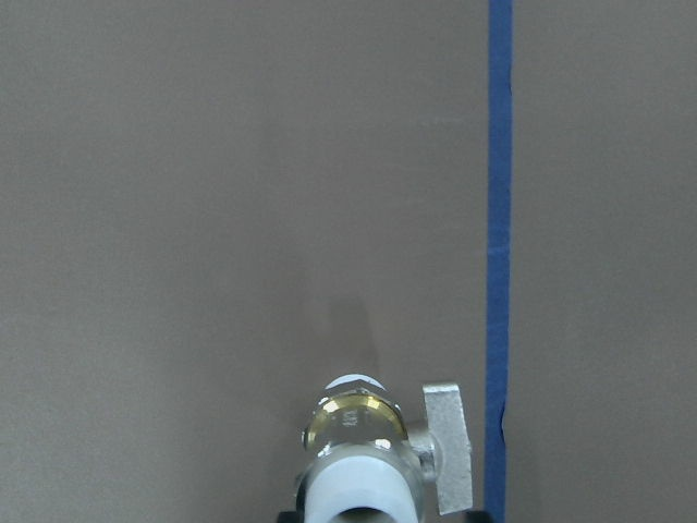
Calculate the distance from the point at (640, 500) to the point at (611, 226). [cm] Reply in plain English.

The point at (611, 226) lies at a distance from the point at (640, 500) of about 13.3 centimetres.

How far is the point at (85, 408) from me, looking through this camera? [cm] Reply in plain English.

The camera is separated from the point at (85, 408) by 23.4 centimetres.

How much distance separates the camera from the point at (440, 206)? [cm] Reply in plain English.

The z-distance from the camera to the point at (440, 206) is 22.2 centimetres.

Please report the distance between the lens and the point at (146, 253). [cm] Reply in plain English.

Measured from the camera, the point at (146, 253) is 22.5 centimetres away.

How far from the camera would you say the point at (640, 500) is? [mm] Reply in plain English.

From where the picture was taken, the point at (640, 500) is about 240 millimetres away.

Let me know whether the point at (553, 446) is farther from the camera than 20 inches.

Nope.

